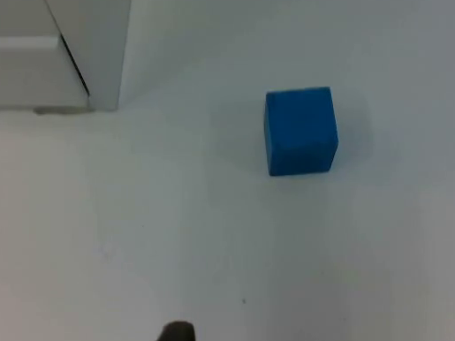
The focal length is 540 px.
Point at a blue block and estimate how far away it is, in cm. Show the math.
Pixel: (299, 131)
Edges: (297, 90), (305, 173)
Apparent size = √((305 - 297)² + (173 - 90)²) = 83 px
True size ≈ 6.6 cm
Depth = focal length · true size / apparent size = 540 · 6.6 / 83 = 42.9 cm
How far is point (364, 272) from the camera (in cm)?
40.4
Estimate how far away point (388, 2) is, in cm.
50.5
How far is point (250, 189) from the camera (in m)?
0.43
